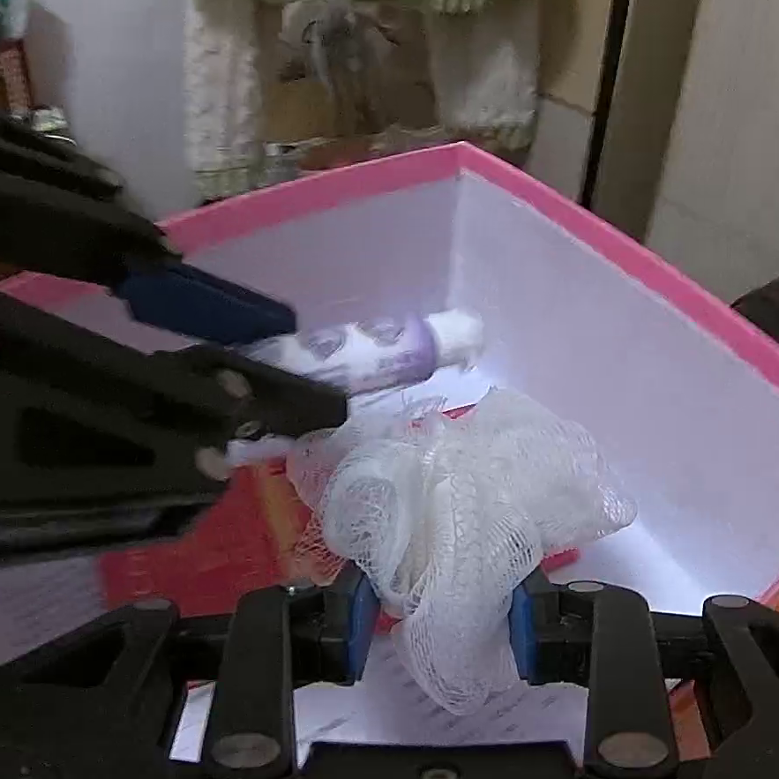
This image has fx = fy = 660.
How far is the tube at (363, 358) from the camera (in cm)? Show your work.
True size ≈ 2.0 cm
Edge pixels: (358, 323), (369, 394)
Size in pixels = √((369 − 358)² + (394 − 323)²) = 72 px
Distance from the camera = focal length × true size ÷ size in pixels = 660 × 2.0 ÷ 72 = 18.3 cm
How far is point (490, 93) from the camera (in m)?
0.993
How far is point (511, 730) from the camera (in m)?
0.198
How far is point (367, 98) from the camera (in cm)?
129.1
